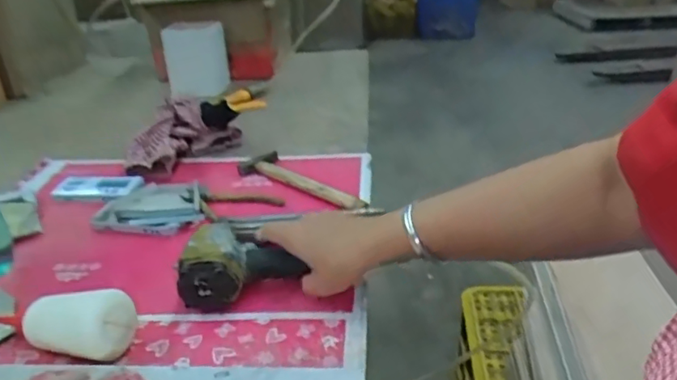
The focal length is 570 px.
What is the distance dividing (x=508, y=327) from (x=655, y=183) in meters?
0.84

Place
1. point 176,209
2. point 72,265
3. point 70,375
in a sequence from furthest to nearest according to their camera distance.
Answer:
point 176,209
point 72,265
point 70,375

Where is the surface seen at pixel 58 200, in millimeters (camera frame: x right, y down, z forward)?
(-410, 16, 829)

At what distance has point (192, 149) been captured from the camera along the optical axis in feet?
3.18

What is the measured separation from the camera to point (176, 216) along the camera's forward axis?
77.6 centimetres

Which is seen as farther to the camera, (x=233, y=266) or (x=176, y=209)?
(x=176, y=209)

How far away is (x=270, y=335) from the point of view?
0.56 m

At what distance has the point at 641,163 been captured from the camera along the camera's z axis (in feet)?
1.15

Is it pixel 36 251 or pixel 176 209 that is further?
pixel 176 209

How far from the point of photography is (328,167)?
3.144 ft

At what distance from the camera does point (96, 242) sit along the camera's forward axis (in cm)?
73.8

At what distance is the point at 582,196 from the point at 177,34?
105.3 cm

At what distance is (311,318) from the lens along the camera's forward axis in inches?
22.60

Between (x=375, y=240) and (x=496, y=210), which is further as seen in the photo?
(x=375, y=240)

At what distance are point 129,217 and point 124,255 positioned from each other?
88mm

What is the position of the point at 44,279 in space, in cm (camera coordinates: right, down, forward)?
(-34.2, 10.4, 65.9)

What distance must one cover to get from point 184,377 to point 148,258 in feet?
0.76

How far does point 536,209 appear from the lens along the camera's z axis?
44.3cm

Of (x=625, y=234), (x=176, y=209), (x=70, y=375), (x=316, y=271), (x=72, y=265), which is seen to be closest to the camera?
(x=625, y=234)

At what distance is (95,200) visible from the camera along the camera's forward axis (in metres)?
0.83

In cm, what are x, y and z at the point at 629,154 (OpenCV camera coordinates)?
(18.5, -2.3, 37.0)

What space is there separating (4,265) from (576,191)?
672 mm

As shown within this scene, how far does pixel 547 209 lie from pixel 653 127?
11.4 centimetres
